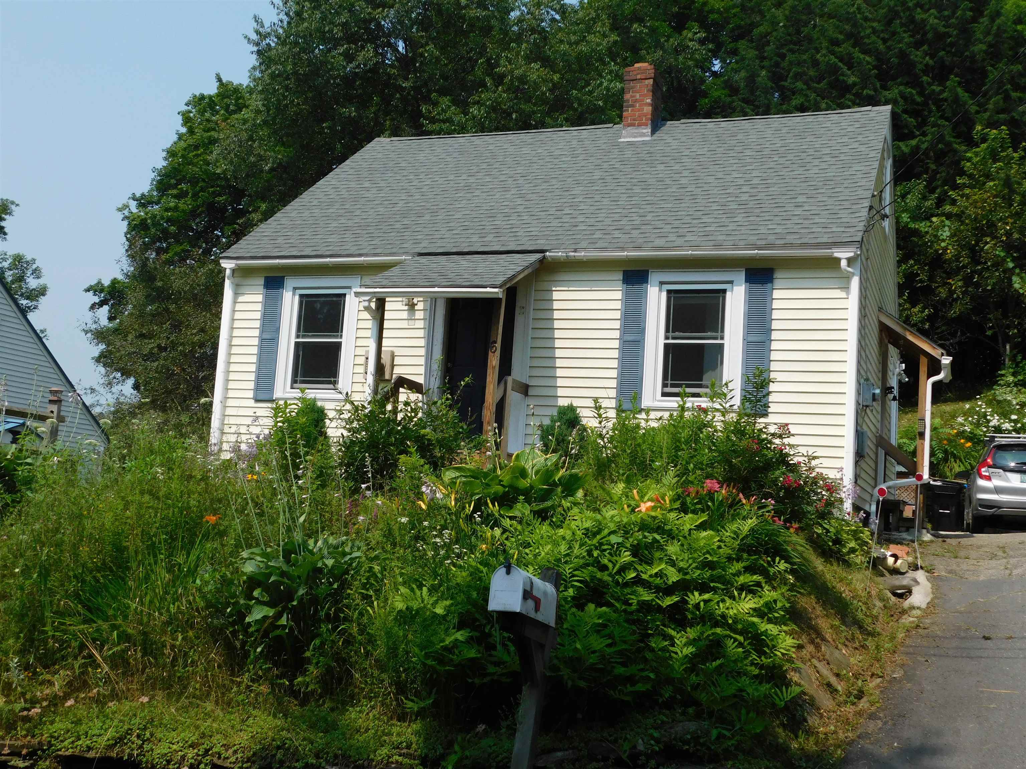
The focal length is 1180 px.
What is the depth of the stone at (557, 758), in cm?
625.0
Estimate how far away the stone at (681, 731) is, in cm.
640.0
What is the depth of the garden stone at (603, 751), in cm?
625.0
